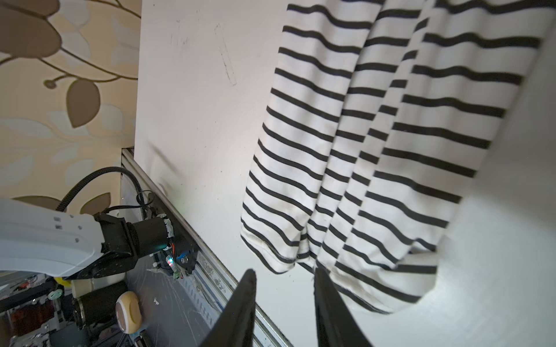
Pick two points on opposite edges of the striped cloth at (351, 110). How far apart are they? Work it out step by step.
Real size ~ 19.3 cm
Edges: (275, 78), (480, 164)
Size in pixels = sqrt((480 - 275)**2 + (164 - 78)**2) = 222 px
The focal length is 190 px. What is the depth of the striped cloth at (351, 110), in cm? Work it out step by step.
Distance from the camera = focal length * real size / size in pixels = 190 * 19.3 / 222 = 16.5 cm
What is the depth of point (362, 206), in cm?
17.5
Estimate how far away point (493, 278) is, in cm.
13.4
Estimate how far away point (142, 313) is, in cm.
56.8
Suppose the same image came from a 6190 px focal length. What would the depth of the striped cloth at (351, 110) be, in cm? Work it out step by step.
Distance from the camera = focal length * real size / size in pixels = 6190 * 19.3 / 222 = 538.1 cm
